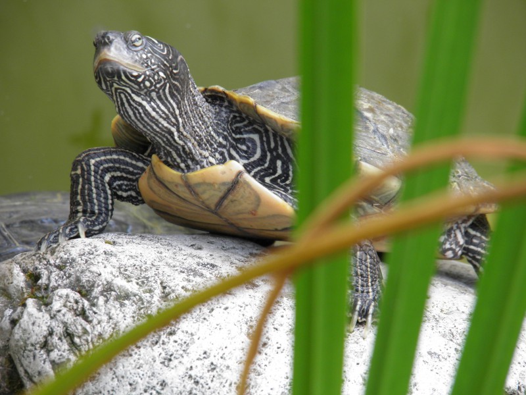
Operator: Is the turtle seen at (235, 159) out past 7.1 in from the camera? True or false?
Robot: True.
Operator: Is the turtle shell seen at (259, 203) out past 20 in from the camera? True or false?
Robot: False.
Operator: Is the spot at pixel (15, 301) out past 20 in from the camera? True or false?
Robot: False.
Operator: Is the spot at pixel (94, 309) out past 20 in from the camera? True or false?
Robot: False.
Operator: Is the spot at pixel (56, 272) out past 20 in from the camera? True or false?
Robot: False.
Operator: Is the spot at pixel (386, 205) out past 20 in from the camera? True or false?
Robot: False.
